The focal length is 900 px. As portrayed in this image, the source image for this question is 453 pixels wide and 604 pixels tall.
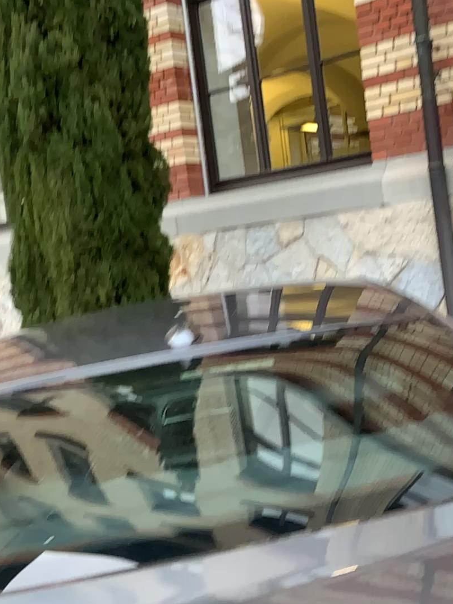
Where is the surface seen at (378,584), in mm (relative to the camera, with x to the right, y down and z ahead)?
(184, 342, 1085)

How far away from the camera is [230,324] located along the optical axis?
6.23ft

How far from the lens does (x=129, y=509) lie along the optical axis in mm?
1452

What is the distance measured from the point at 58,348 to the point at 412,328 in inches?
30.5

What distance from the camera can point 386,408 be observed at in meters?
1.72

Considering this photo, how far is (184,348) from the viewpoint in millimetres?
1876

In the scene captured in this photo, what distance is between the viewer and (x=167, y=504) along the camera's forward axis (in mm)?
1425

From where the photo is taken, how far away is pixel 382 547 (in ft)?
3.92

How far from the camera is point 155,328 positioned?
6.52 feet

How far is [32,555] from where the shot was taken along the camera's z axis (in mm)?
1350

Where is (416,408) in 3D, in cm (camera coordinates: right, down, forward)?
(36, 20, 170)

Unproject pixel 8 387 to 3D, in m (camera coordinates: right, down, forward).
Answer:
(-0.45, 0.18, 1.89)

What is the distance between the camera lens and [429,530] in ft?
4.09
